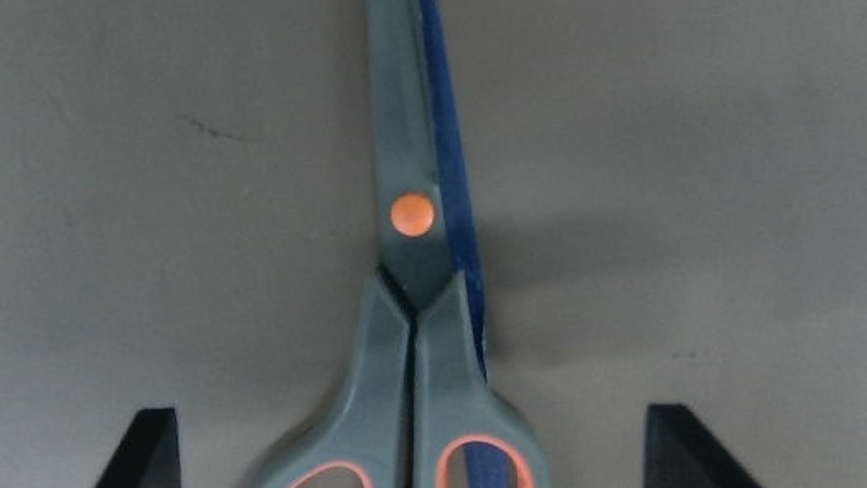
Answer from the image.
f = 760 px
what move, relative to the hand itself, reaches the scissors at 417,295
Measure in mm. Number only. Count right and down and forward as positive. 5, -20, 26
